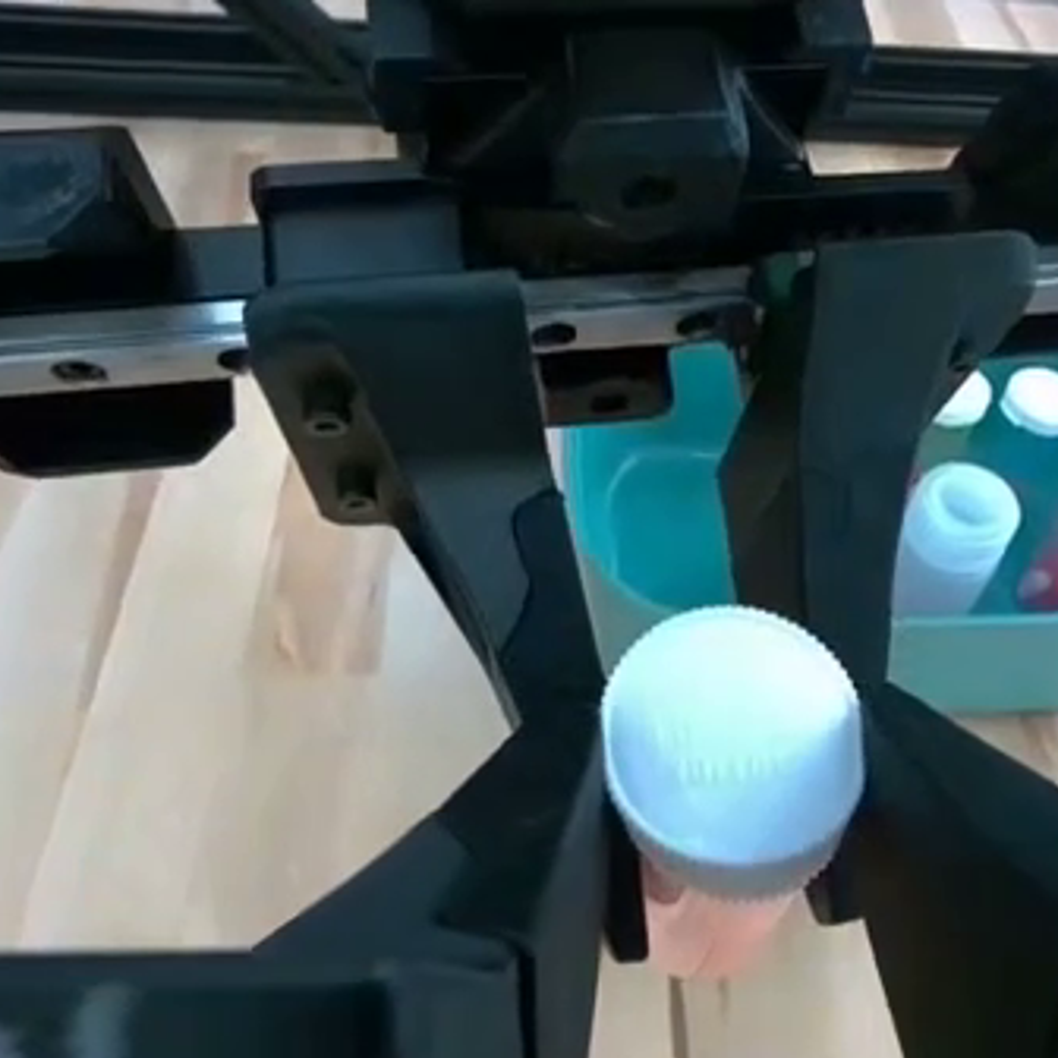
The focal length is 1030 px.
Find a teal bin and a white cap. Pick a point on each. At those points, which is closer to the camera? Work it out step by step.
Teal bin: pixel (1006, 659), depth ≈ 27.9 cm
White cap: pixel (732, 706), depth ≈ 9.6 cm
Depths: 9.6 < 27.9
Closer: white cap
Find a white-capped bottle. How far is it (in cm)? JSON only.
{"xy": [961, 514], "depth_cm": 30.3}
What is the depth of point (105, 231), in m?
0.110
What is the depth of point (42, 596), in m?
0.333
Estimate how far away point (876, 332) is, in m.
0.121
